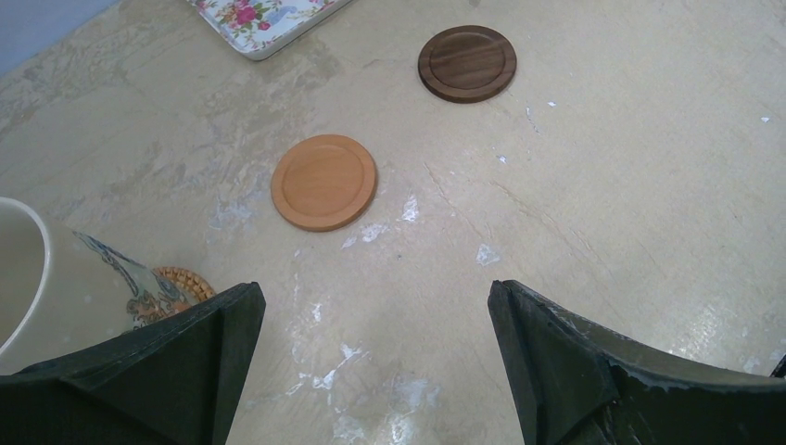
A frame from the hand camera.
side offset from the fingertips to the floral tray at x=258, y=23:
5.6 inches left
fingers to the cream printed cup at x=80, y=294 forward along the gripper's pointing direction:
0.7 inches
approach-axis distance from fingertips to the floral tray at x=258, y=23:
14.3 inches
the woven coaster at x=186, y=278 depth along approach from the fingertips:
3.9 inches
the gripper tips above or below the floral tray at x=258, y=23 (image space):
below
